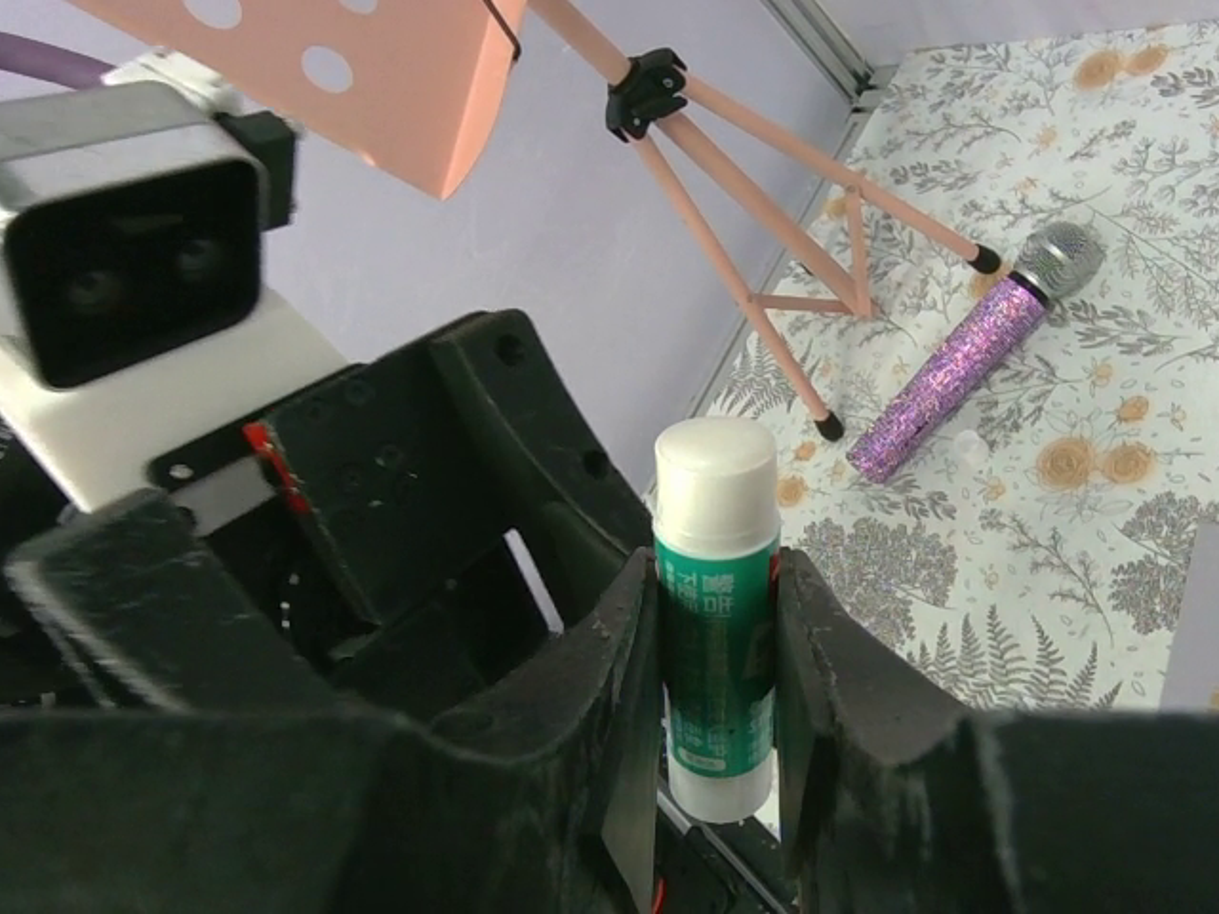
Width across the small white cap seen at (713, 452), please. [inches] 0.6
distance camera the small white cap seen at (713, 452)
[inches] 4.5
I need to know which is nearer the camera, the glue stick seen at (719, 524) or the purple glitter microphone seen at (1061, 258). glue stick
